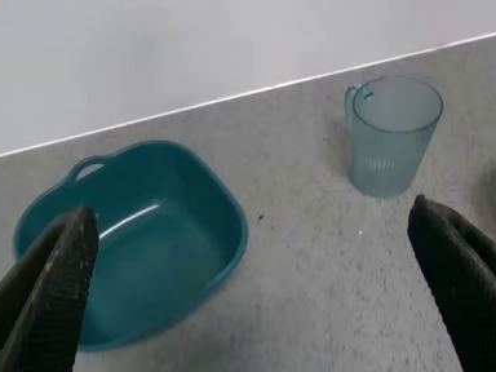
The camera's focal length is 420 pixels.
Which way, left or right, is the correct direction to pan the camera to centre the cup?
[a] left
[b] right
b
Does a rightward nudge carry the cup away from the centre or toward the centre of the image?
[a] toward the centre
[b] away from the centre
b
